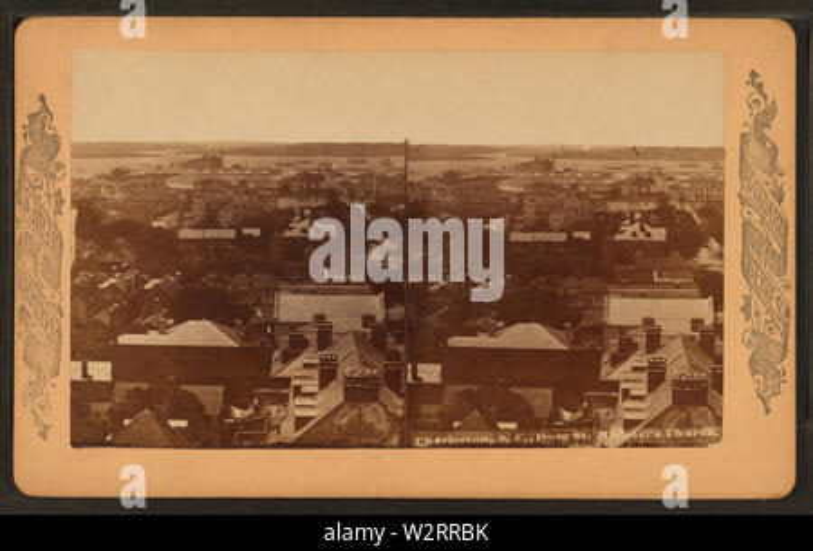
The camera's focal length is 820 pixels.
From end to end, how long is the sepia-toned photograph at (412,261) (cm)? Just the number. 15.0
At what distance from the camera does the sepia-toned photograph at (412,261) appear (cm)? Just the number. 18.9
